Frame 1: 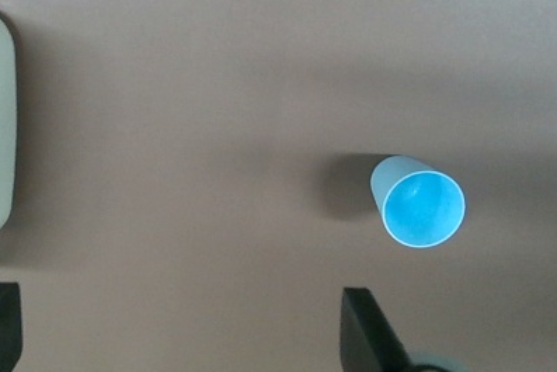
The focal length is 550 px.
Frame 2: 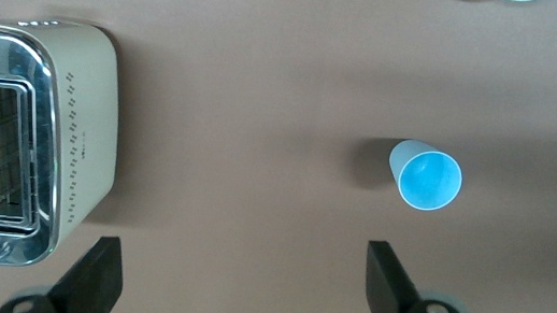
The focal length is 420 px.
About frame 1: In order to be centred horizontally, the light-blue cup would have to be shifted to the left.
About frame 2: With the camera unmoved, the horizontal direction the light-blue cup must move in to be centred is left.
